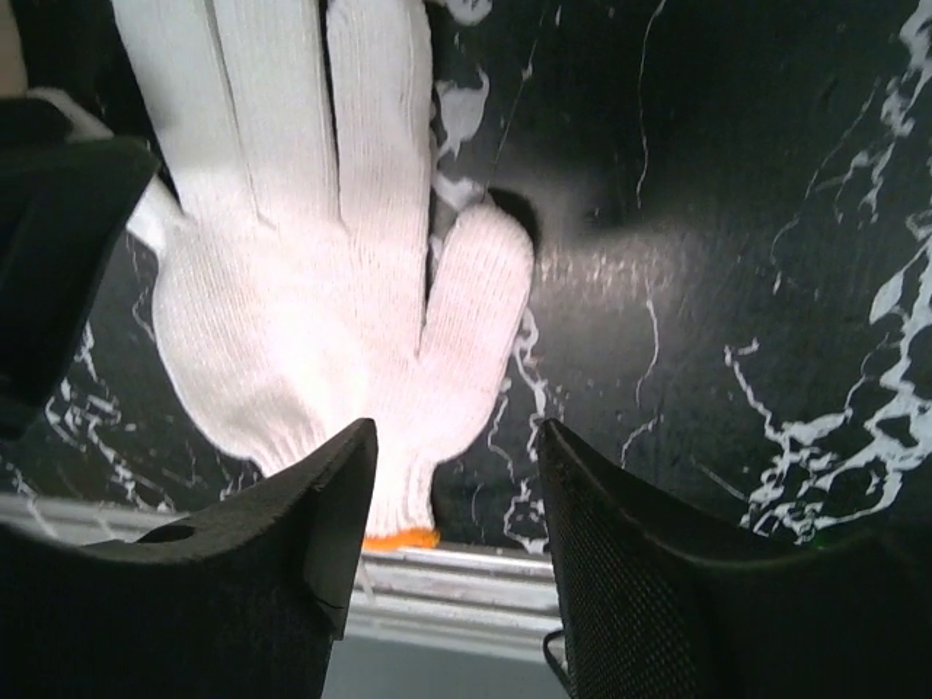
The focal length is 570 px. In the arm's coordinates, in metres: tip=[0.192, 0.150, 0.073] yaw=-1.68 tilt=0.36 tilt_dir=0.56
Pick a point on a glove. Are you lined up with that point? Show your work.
Glove: at (296, 324)
Spot straight below the gripper: (495, 327)
Gap right in the picture ≈ -0.075 m
Gap up in the picture ≈ -0.009 m
Picture right, in the arm's axes = (cos(yaw), sin(yaw)) = (cos(-1.68), sin(-1.68)) = (-0.109, -0.994)
Picture up, in the arm's axes = (-sin(yaw), cos(yaw)) = (0.994, -0.109)
Move = gap right × picture right + gap up × picture up = -0.075 × (-0.109, -0.994) + (-0.009) × (0.994, -0.109) = (-0.001, 0.076) m
Goal = tip + move = (0.192, 0.150) + (-0.001, 0.076) = (0.191, 0.226) m
Distance to move = √((-0.001)² + 0.076²) = 0.076 m
Lined up (within 0.02 m)? 0.076 ≥ 0.02, so no
